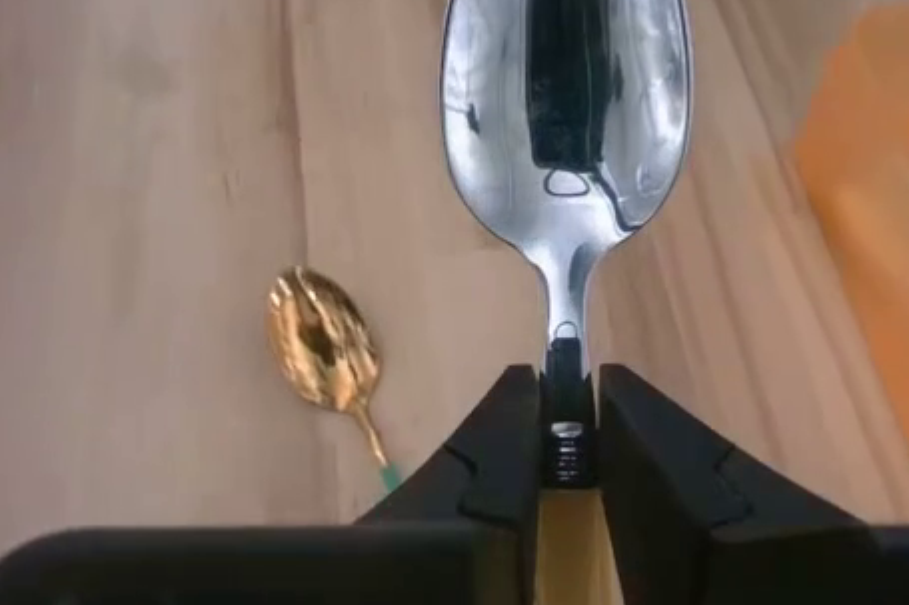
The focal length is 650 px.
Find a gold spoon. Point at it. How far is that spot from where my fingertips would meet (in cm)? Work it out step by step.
Where the fingertips would meet: pixel (575, 392), depth ≈ 10.9 cm
Gold spoon: pixel (322, 340), depth ≈ 23.0 cm
Ahead = object depth - fingertip depth = 23.0 - 10.9 = 12.1 cm
Right of the fingertips ≈ -7.8 cm
Down from the fingertips ≈ 0.2 cm
Distance = sqrt(ahead^2 + right^2 + down^2) = sqrt(12.1^2 + (-7.8)^2 + 0.2^2) = 14.4 cm
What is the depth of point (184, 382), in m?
0.235
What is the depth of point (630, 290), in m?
0.259
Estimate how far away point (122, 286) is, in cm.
24.8
